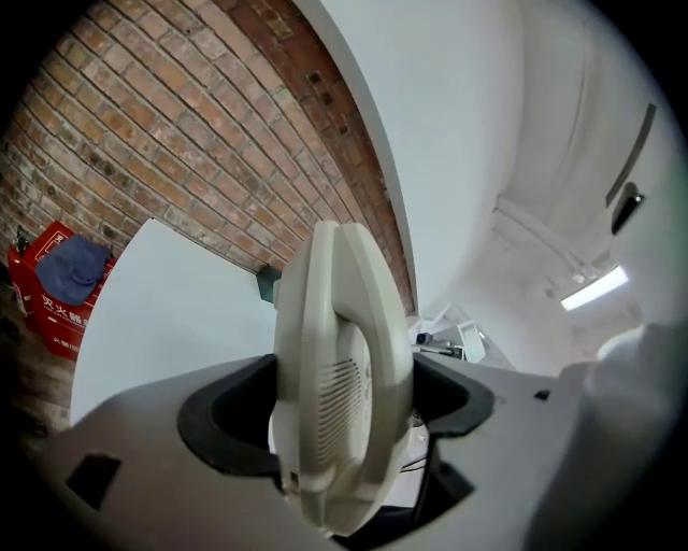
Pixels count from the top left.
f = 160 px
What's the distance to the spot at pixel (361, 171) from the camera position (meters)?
0.598 meters

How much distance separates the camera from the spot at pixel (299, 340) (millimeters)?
93 millimeters

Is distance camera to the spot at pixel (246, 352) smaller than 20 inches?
Yes

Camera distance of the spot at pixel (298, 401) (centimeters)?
8.2 centimeters

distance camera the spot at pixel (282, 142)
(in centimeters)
39.4 centimeters

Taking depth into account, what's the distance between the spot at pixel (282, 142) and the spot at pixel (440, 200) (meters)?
0.803 meters

